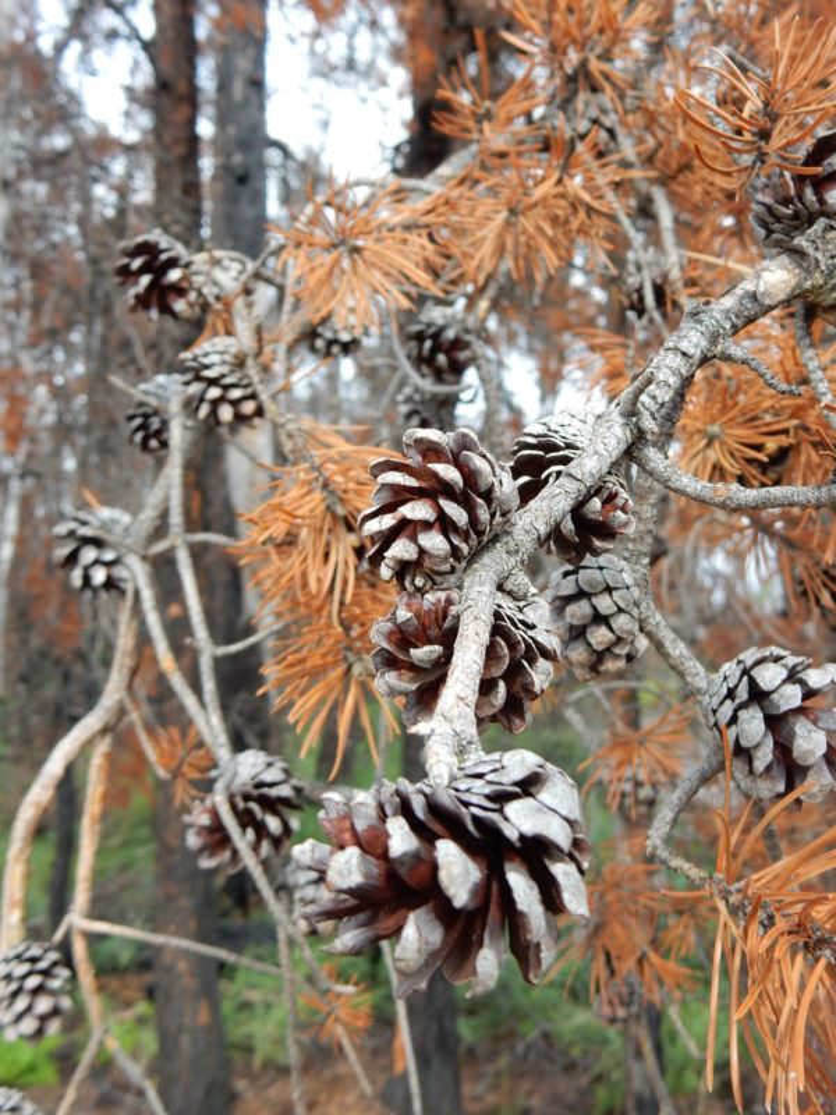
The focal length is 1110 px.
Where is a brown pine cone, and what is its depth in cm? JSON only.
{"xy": [454, 870], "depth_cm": 17.4}
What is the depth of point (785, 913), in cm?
23.0
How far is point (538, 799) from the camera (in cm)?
18.7
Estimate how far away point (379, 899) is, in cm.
18.4
